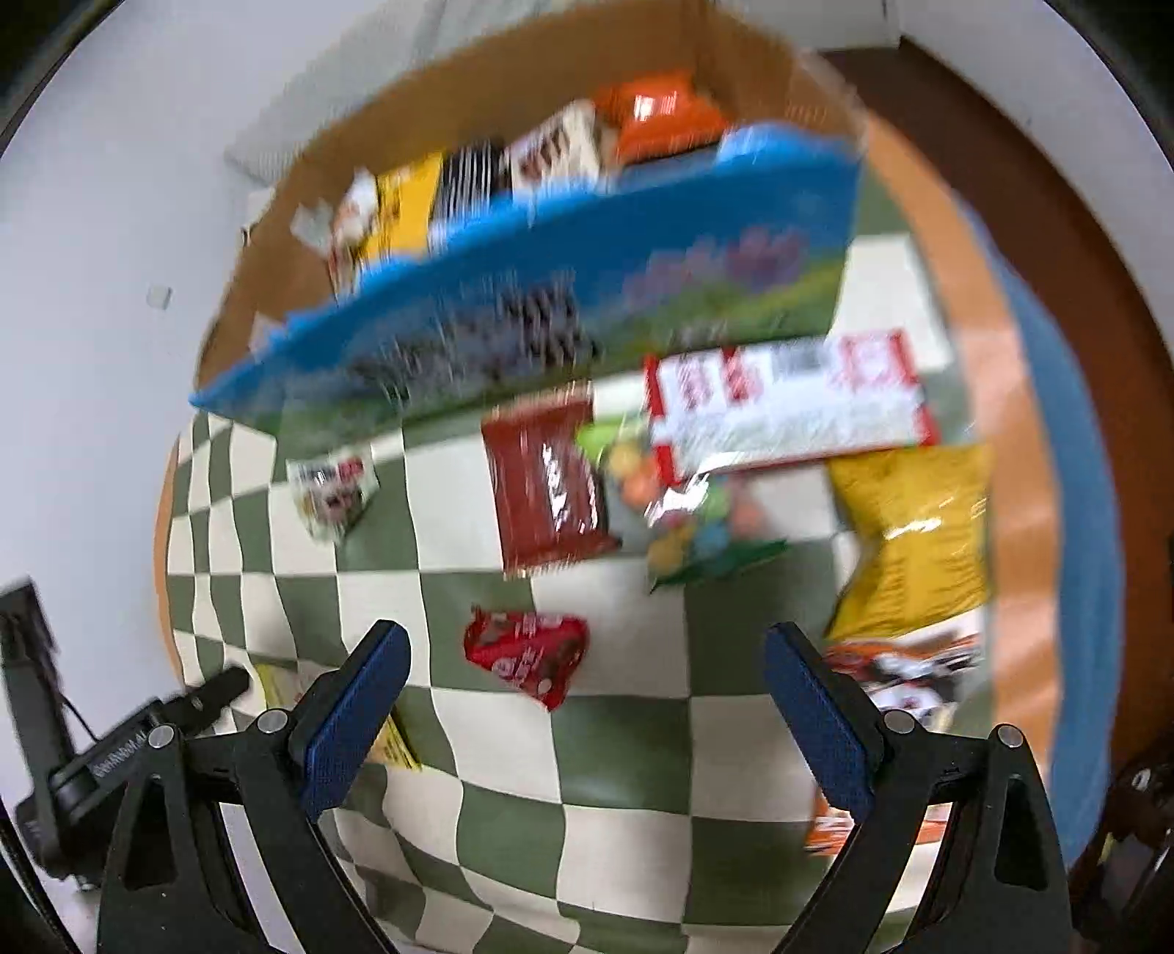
Question: If a printer prints this photo starting from its top edge, which of the small red packet seen at <529, 650> or the small white packet seen at <334, 492> gets printed first?
Answer: The small white packet

Question: A lid slides in horizontally and hides the small white packet seen at <334, 492> only after hiding the small red packet seen at <529, 650>. From which side of the image does it enter: right or left?
Answer: Right

Question: After a horizontal flip of the image, would the small red packet seen at <529, 650> sit on the right side of the small white packet seen at <334, 492>?
Answer: No

